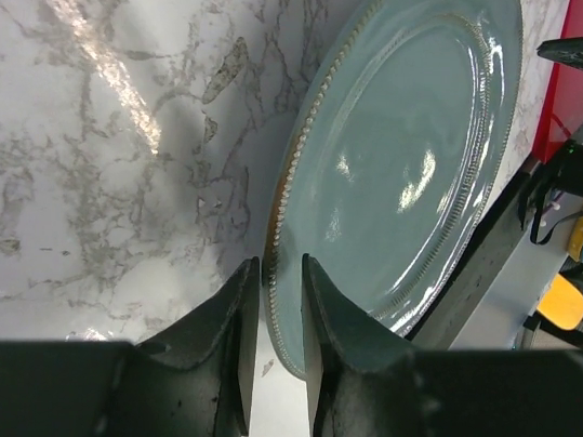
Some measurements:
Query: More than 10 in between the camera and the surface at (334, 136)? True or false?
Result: false
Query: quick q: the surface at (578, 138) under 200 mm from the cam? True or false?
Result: false
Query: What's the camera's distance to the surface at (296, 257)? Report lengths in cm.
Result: 18.6 cm.
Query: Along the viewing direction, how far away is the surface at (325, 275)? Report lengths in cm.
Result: Estimated at 12.2 cm.
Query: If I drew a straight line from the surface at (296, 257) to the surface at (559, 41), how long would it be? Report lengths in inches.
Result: Around 6.7 in.
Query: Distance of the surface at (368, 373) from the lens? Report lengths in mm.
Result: Somewhere near 42 mm.
